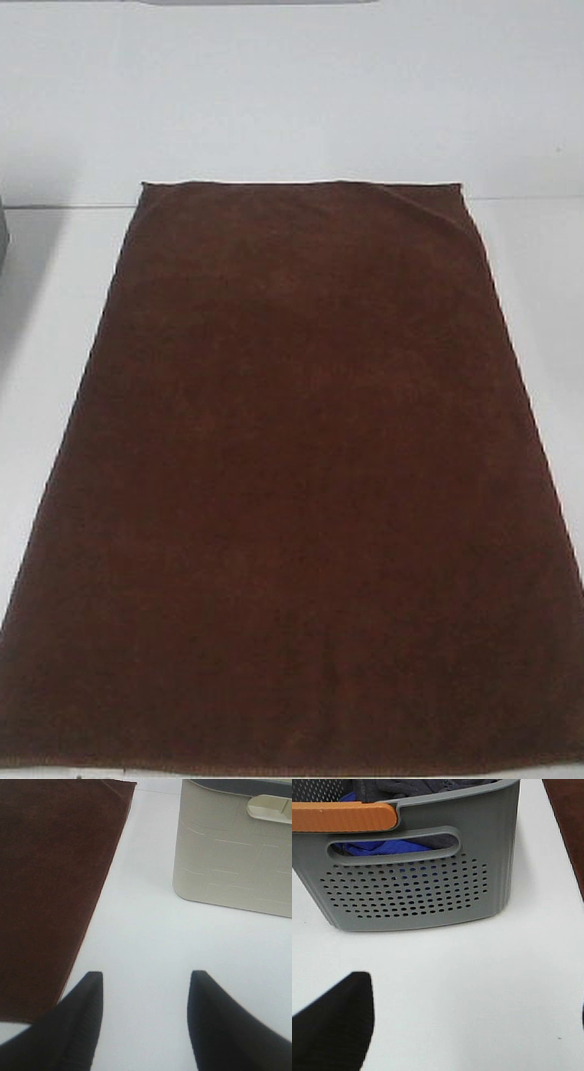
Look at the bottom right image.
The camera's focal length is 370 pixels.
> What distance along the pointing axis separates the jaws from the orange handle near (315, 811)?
20.9 centimeters
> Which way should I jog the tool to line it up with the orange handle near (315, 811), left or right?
left
